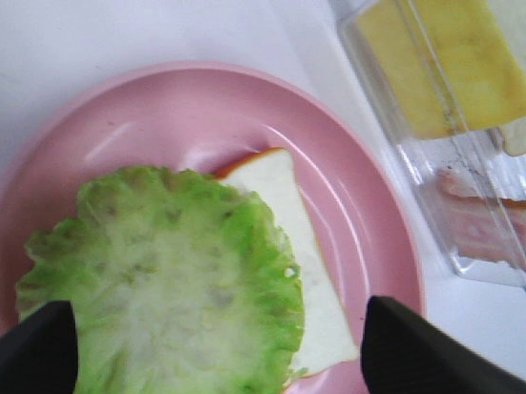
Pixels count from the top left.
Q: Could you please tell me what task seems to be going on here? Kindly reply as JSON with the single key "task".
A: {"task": "assembling a sandwich"}
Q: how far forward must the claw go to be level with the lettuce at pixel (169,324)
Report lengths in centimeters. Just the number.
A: 5.3
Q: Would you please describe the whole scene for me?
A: A pink plate sits on a white surface, holding a slice of white bread with a brown crust and a green lettuce leaf on top. A clear container with yellow and pinkish food is at the upper right. Two dark, blurry gripper fingers show at the lower left and right edges.
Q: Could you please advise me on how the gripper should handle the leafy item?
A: Gently, with a light grip.
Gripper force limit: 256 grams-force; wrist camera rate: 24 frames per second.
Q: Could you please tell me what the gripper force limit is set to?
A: 256 grams-force.
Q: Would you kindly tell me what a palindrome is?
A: A palindrome is a word or phrase that reads the same forwards and backwards, such as "level".
